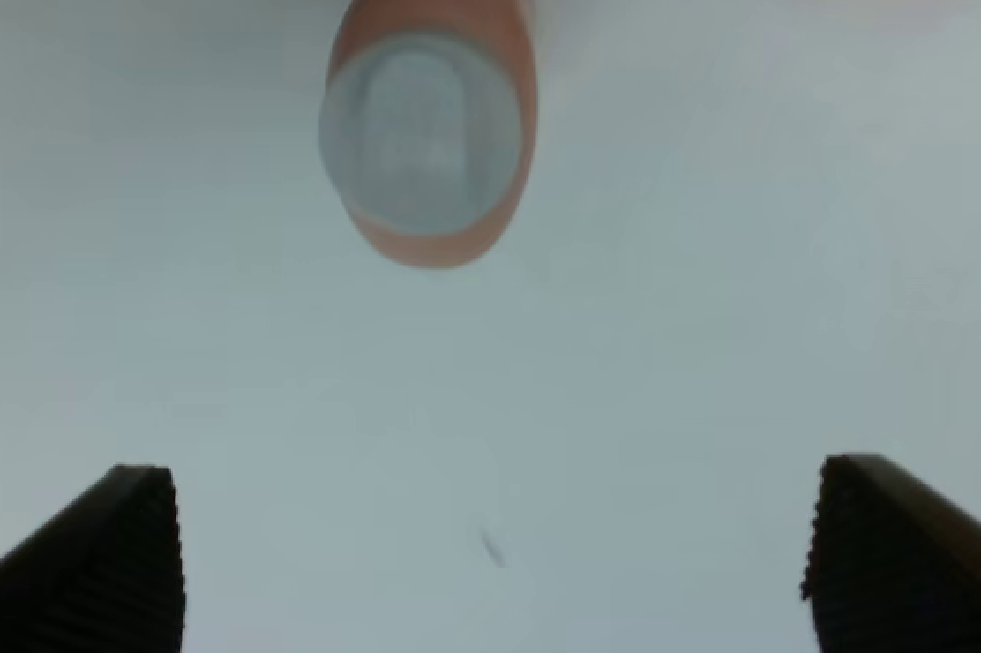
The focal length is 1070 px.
The gripper's remaining advance to be level with the bottle is 68 mm.
Laterally, the bottle lies away from the gripper tips by 9 mm to the left.
